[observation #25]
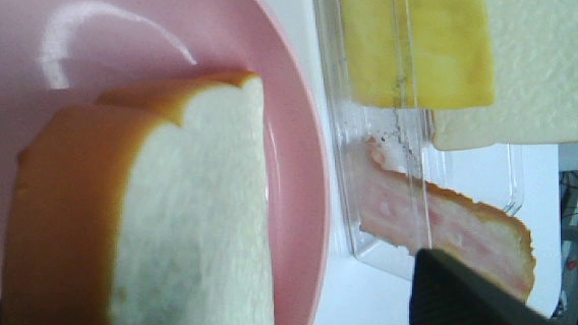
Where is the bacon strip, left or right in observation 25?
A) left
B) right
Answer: B
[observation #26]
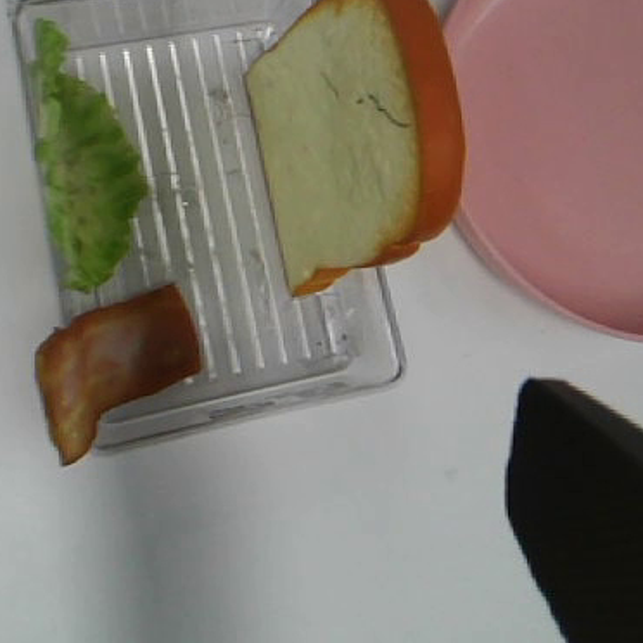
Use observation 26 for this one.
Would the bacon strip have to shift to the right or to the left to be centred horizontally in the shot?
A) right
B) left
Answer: A
